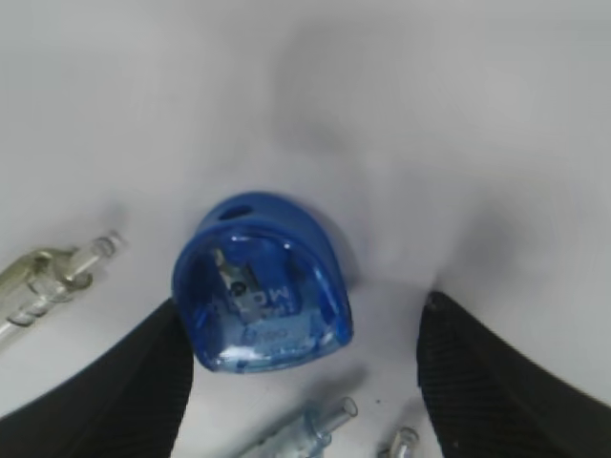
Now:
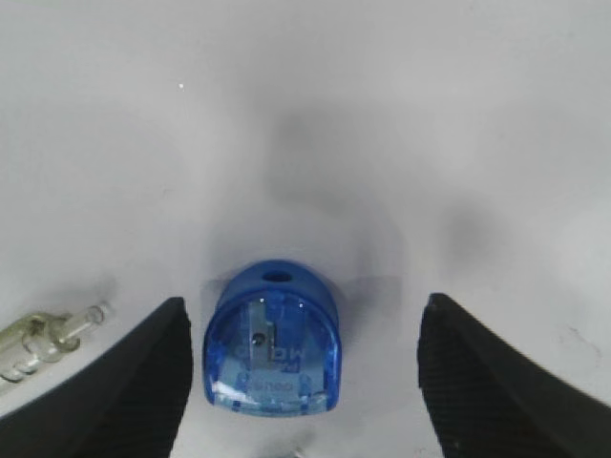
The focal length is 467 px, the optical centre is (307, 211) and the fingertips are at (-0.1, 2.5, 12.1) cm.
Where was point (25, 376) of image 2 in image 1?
[35, 319]
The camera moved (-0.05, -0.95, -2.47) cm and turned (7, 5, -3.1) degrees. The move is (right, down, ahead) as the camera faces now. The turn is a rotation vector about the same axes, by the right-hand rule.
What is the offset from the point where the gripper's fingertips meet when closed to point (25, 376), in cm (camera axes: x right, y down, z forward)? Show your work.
In image 1: (35, 319)
Lens distortion: small
Without the rotation = (35, 319) rotated by (-7, -5, 3.1) degrees = (-42, 372)
Parallax in x = -42 - 25 = -67 px
Pixels from centre = -42 - 307 = -349 px
Depth = (focal length · move right - pixels from centre · move ahead) / parallax = (467 · (-0.05) - (-349) · (-2.47)) / (-67) = (-23.35 - 862.03) / (-67) = -885.38 / (-67) = 13.2 cm
Right of the camera = (x - centre x) · depth / focal length = (25 - 307) · 13.2 / 467 = -8.0 cm
Down from the camera = (y - centre y) · depth / focal length = (376 - 211) · 13.2 / 467 = 4.7 cm
Offset = (right, down, depth) - fingertips = (-8.0, 4.7, 13.2) - (-0.1, 2.5, 12.1) = (-7.9, 2.2, 1.1) cm
Between the fingers? no
